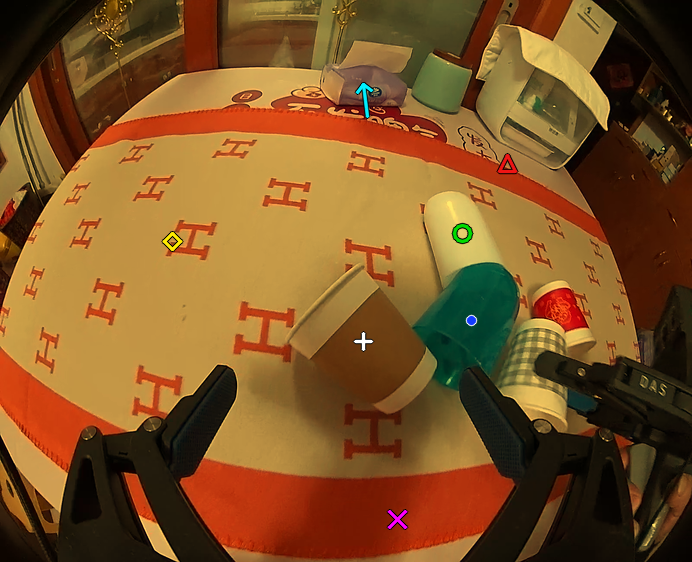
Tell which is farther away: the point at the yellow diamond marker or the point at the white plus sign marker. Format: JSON {"estimate": "point at the yellow diamond marker"}
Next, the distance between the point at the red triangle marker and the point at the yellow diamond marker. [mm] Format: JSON {"estimate_mm": 566}
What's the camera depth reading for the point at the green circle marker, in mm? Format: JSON {"estimate_mm": 217}
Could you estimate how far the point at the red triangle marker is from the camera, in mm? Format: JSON {"estimate_mm": 409}
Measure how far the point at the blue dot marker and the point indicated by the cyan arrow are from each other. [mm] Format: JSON {"estimate_mm": 422}
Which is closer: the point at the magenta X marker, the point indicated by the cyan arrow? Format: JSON {"estimate": "point at the magenta X marker"}
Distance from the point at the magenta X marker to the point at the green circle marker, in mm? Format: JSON {"estimate_mm": 251}
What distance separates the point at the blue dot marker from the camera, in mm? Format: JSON {"estimate_mm": 171}
